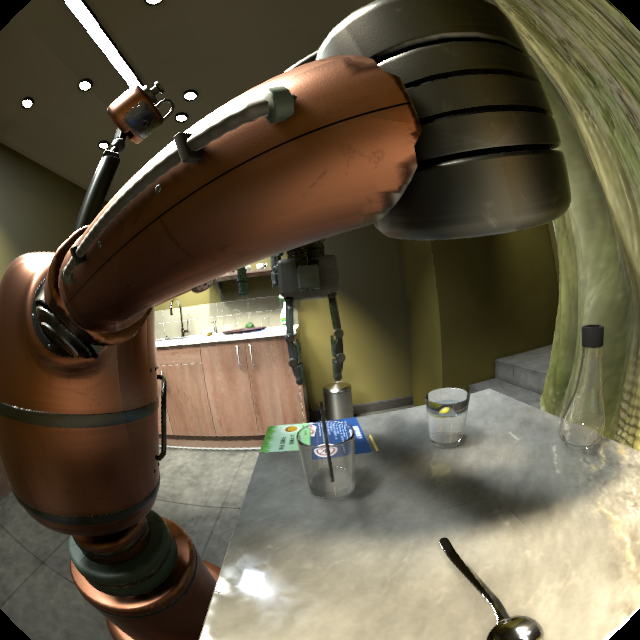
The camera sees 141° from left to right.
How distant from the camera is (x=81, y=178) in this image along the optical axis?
4.979ft

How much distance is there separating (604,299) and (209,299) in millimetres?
2667

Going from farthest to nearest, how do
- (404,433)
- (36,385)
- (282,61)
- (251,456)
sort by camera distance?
(251,456), (282,61), (404,433), (36,385)

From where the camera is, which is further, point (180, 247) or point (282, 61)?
point (282, 61)

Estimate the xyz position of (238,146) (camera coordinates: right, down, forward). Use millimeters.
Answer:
(-27, -58, 70)

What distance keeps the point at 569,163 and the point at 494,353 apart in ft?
5.32

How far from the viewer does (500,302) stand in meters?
1.77

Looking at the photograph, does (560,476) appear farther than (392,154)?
Yes

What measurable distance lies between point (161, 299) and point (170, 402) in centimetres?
201.4

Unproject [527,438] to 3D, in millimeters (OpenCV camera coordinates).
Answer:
(367, 210, 322)

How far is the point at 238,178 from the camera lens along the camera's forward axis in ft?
0.25

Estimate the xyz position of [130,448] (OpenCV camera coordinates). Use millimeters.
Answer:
(-298, 202, 296)

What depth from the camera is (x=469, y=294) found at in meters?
1.76

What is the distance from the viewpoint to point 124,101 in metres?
0.32

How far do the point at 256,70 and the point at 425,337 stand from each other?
235.5 centimetres

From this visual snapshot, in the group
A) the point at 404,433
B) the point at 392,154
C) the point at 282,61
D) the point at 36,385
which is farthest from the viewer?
the point at 282,61

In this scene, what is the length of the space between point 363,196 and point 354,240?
93.45 inches

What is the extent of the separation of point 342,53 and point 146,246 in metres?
0.11

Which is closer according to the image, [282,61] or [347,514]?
[347,514]

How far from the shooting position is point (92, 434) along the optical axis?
23.9 centimetres

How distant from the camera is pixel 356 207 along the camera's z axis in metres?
0.08

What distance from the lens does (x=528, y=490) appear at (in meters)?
0.21

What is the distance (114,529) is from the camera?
0.23 m
